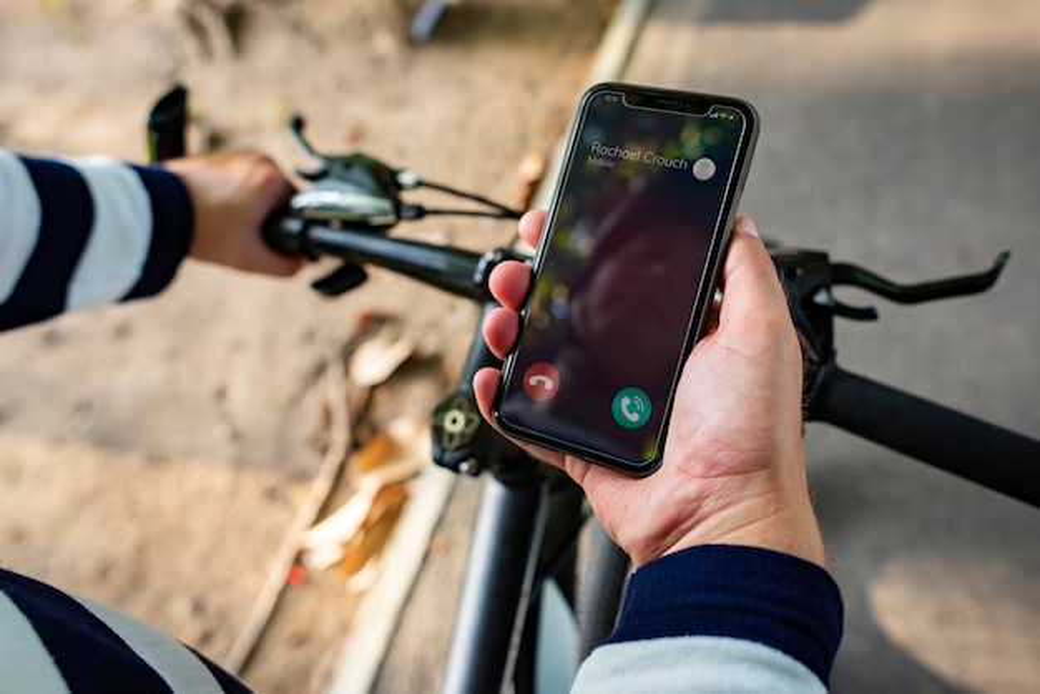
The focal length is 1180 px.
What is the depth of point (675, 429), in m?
0.641
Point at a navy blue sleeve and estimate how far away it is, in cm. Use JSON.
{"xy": [738, 601], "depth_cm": 54.5}
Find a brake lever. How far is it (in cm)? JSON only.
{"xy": [921, 288], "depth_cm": 68.2}
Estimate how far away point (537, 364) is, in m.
0.675
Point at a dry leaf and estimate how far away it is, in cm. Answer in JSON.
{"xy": [371, 497], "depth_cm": 125.2}
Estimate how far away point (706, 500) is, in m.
0.613
